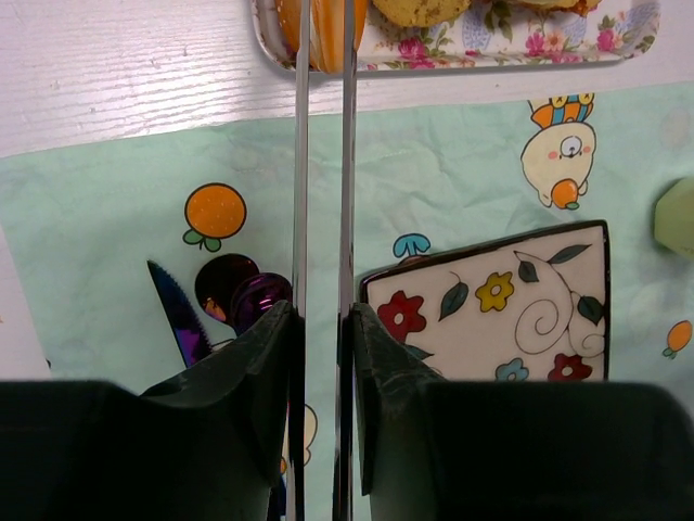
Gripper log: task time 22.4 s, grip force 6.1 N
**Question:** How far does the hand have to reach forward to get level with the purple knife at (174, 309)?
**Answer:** Along the gripper's pointing direction, the purple knife at (174, 309) lies ahead of the fingertips by 2.4 inches.

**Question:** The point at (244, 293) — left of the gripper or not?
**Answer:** yep

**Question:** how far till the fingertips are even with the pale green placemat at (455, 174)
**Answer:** Measured along the approach axis, the fingertips are short of the pale green placemat at (455, 174) by 6.2 inches.

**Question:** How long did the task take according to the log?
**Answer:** The log gives a task time of 22.4 s.

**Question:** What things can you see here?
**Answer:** I can see a floral tray with food, a plate painted with flowers, a shiny purple serrated knife, other dark shiny purple items, a pale green cloth with cartoon prints, part of a green object and the gripper.

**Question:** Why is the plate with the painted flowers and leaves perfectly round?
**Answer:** It isn't round; the plate has straight sides and corners.

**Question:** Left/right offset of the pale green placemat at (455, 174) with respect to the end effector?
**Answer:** Taken left-right from the claw, the pale green placemat at (455, 174) is located 3.4 inches to the right.

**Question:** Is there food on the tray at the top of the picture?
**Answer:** Yes, there is.

